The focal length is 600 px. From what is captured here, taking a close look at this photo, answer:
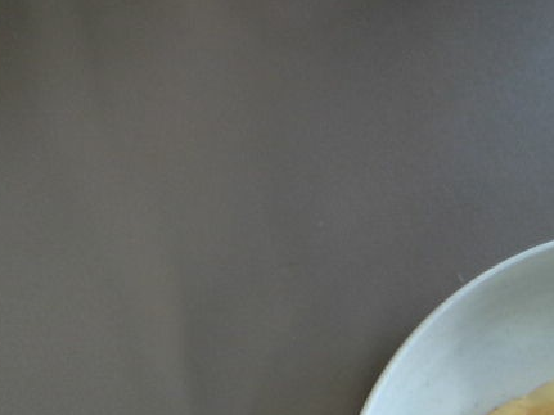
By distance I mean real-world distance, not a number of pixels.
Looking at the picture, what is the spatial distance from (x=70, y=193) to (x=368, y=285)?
3.75 inches

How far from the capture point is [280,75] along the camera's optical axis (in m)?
0.194

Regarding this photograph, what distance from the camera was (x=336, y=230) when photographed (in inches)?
7.42

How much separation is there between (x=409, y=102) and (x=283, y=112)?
4.2cm

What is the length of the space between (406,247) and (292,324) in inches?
1.74

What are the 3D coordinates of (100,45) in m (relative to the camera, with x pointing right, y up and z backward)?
(-0.054, 0.050, -0.184)

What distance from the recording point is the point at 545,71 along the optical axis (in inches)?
8.33

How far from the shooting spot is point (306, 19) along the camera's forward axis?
199 millimetres

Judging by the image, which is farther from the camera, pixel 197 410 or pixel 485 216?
pixel 485 216

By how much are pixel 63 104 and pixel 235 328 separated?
85mm

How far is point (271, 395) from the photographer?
176mm

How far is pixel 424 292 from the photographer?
19.0 cm

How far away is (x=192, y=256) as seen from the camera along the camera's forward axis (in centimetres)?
17.9

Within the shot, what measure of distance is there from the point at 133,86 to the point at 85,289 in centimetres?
6.4

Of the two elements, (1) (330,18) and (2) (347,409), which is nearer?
(2) (347,409)

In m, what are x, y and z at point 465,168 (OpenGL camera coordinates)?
(0.061, 0.012, -0.200)

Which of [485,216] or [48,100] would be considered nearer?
[48,100]

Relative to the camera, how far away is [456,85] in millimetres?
205

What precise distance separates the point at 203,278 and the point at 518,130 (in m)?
0.115

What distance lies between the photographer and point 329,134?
0.193 m

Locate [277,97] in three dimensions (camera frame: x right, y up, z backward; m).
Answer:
(0.000, 0.035, -0.192)
